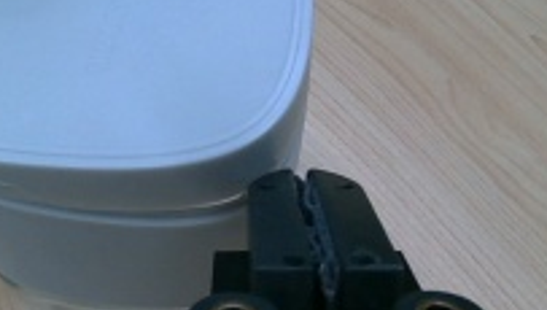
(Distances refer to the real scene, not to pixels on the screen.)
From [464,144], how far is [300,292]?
20.2 cm

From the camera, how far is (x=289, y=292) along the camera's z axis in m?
0.08

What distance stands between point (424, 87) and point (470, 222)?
7.4 centimetres

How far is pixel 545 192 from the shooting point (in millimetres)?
247

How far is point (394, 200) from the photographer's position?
237 mm

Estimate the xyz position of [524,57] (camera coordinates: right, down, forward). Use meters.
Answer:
(0.125, -0.048, 0.299)

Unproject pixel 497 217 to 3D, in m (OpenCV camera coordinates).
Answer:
(0.089, 0.025, 0.237)

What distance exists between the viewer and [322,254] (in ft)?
0.27

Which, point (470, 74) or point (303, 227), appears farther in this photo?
point (470, 74)

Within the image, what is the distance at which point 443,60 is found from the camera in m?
0.29

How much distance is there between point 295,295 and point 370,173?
17.3cm

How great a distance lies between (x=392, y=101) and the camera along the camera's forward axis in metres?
0.27

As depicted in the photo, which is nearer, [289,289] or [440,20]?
[289,289]

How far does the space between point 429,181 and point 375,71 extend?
0.07 metres

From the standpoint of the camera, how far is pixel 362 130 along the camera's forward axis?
259mm

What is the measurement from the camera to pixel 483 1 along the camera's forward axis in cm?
32.6

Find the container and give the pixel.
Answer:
(84, 109)
